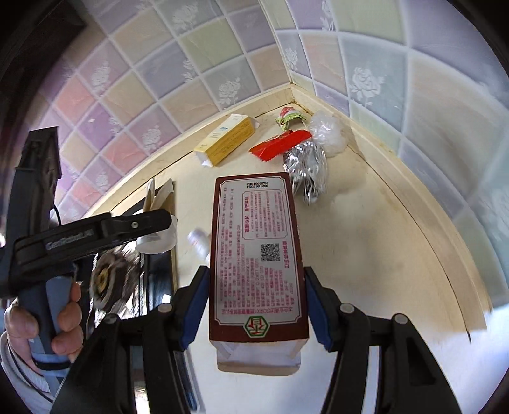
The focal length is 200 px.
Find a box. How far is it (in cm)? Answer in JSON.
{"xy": [258, 329], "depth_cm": 9.1}
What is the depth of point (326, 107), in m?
0.258
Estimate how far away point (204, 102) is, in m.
0.333
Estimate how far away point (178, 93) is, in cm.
30.1
